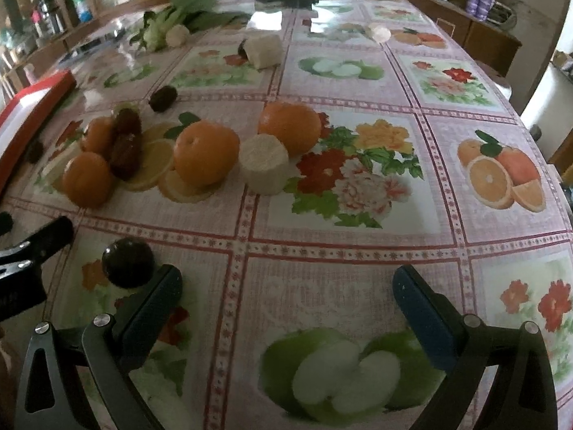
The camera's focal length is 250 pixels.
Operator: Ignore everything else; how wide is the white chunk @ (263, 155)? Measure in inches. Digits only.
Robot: 1
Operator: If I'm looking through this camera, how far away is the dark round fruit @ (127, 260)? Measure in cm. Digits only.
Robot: 10
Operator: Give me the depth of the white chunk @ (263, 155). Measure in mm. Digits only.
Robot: 121
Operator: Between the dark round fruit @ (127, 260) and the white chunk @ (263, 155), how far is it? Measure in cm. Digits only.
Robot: 8
